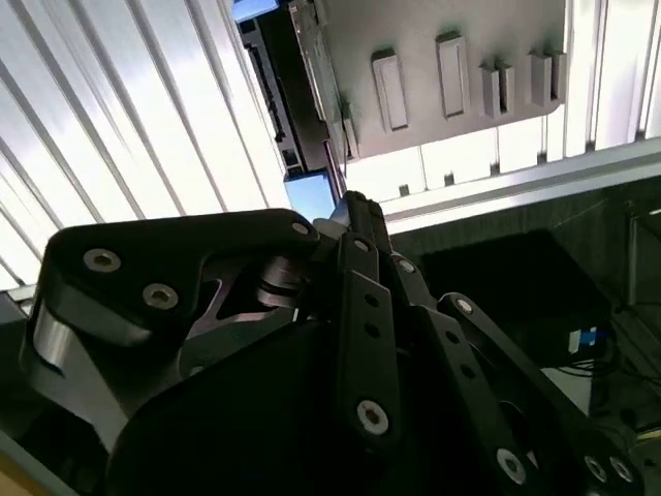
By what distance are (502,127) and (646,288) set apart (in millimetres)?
1299

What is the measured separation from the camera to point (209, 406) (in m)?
0.062

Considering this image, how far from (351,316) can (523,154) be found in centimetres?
31.7

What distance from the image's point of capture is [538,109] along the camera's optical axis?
0.315 meters

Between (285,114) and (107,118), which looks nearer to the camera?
(285,114)

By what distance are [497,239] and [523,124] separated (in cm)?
108.4

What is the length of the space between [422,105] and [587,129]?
14.2 cm

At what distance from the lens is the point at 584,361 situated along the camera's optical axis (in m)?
1.115

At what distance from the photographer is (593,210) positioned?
50.30 inches

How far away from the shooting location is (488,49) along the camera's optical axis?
0.964 feet

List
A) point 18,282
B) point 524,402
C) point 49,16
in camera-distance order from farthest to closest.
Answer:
point 18,282
point 49,16
point 524,402

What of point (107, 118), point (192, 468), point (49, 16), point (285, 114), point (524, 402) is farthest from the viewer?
point (107, 118)

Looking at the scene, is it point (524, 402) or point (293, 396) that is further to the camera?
point (524, 402)

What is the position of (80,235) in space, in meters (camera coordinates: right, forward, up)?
(-0.047, 0.077, 0.002)

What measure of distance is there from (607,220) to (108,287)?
153.8 cm

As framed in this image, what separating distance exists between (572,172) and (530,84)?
0.097 m

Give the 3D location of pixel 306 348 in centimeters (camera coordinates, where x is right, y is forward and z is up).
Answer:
(-0.5, 8.2, -2.1)

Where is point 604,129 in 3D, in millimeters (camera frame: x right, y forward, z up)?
(226, 332, 95)

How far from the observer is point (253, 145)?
0.341 m

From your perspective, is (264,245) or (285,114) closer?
(264,245)

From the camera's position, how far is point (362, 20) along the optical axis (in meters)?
0.283

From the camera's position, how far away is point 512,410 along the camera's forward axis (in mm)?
97

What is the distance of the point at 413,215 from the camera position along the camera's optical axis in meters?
0.378
